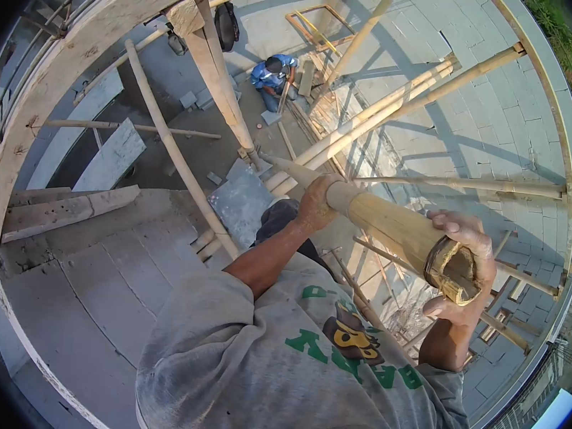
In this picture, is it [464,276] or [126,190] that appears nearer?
[464,276]

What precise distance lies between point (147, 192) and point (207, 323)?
91.3 centimetres

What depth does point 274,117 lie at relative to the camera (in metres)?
2.477

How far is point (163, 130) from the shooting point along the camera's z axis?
1.032m

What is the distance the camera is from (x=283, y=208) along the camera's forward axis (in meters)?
0.677

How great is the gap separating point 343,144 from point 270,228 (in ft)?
2.825

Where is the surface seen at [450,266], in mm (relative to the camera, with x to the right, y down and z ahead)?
(173, 56, 181)

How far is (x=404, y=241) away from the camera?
0.677 feet

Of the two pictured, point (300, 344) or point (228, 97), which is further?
point (228, 97)

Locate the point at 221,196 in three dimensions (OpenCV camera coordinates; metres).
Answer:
(-0.342, -0.092, 1.134)

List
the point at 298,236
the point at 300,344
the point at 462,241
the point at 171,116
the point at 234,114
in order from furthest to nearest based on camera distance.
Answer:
1. the point at 171,116
2. the point at 234,114
3. the point at 298,236
4. the point at 300,344
5. the point at 462,241

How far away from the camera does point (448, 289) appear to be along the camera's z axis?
138 mm

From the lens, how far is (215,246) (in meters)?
1.189

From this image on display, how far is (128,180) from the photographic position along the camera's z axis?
2.176m

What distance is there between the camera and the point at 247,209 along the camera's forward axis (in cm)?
116.4

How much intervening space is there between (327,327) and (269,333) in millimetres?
95

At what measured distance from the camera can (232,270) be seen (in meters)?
0.348

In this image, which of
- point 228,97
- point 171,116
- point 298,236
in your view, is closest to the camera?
point 298,236

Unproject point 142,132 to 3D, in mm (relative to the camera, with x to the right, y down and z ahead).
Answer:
(-1937, -1083, 2349)

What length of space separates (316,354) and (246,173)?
1.058 m

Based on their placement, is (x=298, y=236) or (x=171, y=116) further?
(x=171, y=116)

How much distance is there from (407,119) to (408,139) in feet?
0.947

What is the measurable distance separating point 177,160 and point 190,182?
0.480 ft
